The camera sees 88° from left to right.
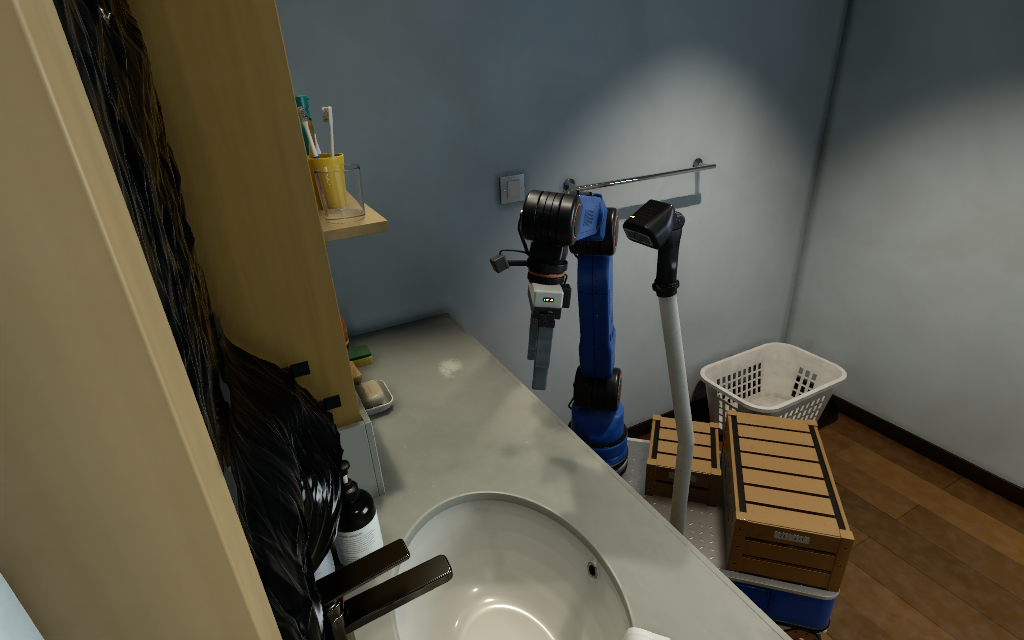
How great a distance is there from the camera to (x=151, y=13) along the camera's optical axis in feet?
2.010

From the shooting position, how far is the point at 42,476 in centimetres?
13.8

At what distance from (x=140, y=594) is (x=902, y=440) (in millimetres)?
2794

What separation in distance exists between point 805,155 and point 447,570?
7.552 feet

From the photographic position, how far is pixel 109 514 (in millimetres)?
149

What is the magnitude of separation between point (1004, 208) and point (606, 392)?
58.93 inches

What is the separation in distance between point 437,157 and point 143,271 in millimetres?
1458

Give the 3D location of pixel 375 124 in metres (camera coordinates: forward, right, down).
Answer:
(1.427, -0.364, -0.521)

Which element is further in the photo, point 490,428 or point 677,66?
point 677,66

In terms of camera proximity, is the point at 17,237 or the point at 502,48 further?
the point at 502,48

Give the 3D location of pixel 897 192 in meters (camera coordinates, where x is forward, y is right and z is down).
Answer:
(2.074, 1.494, -0.494)

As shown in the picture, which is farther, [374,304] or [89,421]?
[374,304]

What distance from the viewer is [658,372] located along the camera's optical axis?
91.86 inches

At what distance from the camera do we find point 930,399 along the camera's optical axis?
2.147m

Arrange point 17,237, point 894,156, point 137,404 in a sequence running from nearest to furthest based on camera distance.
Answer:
1. point 17,237
2. point 137,404
3. point 894,156

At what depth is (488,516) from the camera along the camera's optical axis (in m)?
1.012

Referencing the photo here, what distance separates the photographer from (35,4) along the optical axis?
11.7 cm

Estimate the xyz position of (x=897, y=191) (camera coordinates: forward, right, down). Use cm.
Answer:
(207.3, 149.4, -49.8)

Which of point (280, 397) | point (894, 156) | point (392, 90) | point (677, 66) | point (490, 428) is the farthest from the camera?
point (894, 156)

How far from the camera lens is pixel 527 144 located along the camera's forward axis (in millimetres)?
1653

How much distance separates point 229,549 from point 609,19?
180.5cm

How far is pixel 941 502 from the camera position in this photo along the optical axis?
1987 millimetres

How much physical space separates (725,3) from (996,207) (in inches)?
45.26
